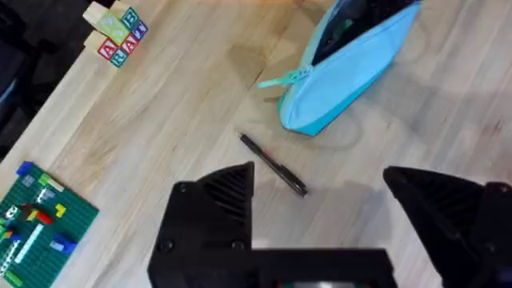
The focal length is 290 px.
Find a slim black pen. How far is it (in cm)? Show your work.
Pixel: (273, 163)
Opposite edges: (240, 132), (306, 194)
Size in pixels = √((306 − 240)² + (194 − 132)²) = 91 px
Actual size ≈ 13.3 cm
Distance from the camera = focal length × actual size / size in pixels = 290 × 13.3 / 91 = 42.4 cm
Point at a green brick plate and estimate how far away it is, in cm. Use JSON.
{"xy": [40, 220], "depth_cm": 45.1}
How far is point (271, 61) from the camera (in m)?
0.473
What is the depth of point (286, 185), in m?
0.422
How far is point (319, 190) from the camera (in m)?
0.414
